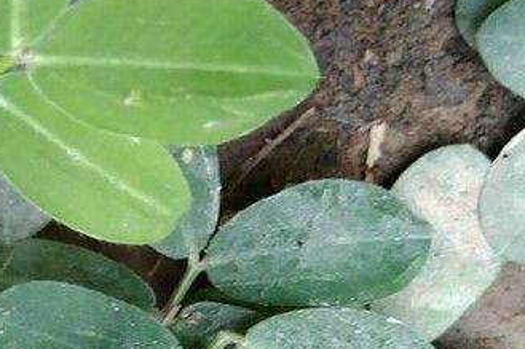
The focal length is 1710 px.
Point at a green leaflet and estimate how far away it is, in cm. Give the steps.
Location: (174, 61)
Endpoints: (34, 54), (315, 64)
Size in the image = √((315 - 34)² + (64 - 54)²) = 281 px
Actual size ≈ 3.6 cm
Distance from the camera = focal length · actual size / size in the image = 1710 · 3.6 / 281 = 21.9 cm
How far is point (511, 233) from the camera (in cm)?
29.0
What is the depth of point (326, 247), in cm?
27.8
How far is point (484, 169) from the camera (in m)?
0.293
